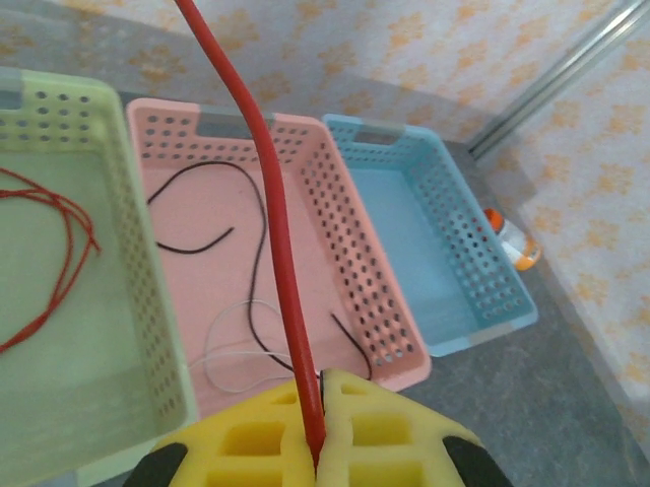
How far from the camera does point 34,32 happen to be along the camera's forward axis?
1.216 ft

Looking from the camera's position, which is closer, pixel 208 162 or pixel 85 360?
pixel 85 360

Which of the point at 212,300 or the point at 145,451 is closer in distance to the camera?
the point at 145,451

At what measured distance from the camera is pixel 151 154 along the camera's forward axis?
39.2 centimetres

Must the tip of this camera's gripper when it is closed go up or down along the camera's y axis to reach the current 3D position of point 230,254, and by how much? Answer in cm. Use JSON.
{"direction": "up", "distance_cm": 2.5}

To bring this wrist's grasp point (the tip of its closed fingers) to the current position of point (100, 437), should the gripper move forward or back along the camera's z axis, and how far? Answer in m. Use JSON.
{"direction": "forward", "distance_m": 0.184}

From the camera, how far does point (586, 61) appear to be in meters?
0.647

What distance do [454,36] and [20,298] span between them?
0.585 meters

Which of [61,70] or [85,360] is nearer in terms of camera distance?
[85,360]

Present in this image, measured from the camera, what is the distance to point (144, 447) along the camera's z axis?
8.69 inches

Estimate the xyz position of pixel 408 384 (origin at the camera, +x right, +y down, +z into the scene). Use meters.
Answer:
(0.074, 0.116, 0.331)

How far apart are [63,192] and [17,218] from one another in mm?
42

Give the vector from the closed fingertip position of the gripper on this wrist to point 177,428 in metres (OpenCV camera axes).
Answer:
(-0.090, 0.080, 0.153)

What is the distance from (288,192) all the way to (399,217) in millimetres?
175

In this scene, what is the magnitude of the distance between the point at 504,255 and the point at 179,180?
15.70 inches

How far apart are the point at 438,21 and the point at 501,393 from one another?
485 mm

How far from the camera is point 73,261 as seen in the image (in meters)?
0.325

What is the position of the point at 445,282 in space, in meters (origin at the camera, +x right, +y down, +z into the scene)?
(0.172, 0.052, 0.547)

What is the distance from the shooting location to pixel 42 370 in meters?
0.280

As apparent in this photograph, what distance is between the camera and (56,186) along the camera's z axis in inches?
13.76

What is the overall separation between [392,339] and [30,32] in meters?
0.447

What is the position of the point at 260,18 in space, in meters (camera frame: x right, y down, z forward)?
(-0.065, -0.248, 0.435)

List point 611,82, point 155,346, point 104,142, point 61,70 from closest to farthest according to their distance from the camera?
1. point 155,346
2. point 104,142
3. point 61,70
4. point 611,82

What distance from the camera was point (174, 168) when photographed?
42.0 centimetres

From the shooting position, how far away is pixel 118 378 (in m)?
0.300

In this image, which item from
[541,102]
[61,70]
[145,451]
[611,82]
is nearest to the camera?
[145,451]

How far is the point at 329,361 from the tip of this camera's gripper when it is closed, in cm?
31.4
